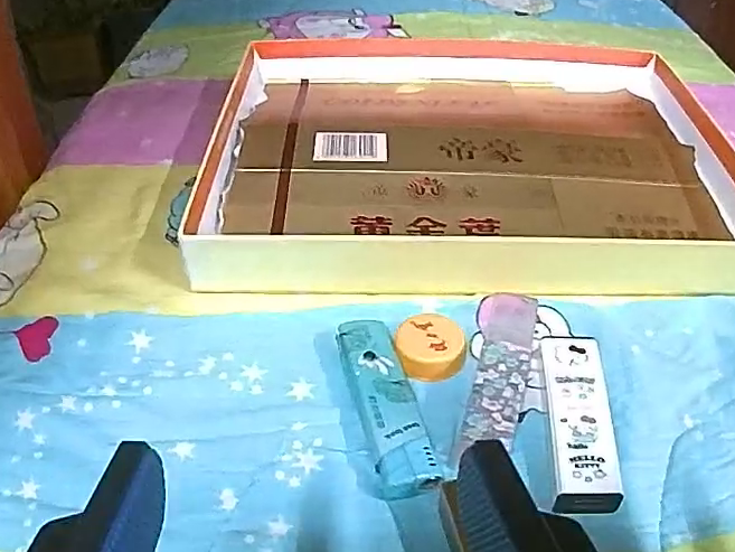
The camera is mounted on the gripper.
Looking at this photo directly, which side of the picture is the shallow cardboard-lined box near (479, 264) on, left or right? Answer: Right
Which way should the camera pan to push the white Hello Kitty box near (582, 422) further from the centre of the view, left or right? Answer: Left
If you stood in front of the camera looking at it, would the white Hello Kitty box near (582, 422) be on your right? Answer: No
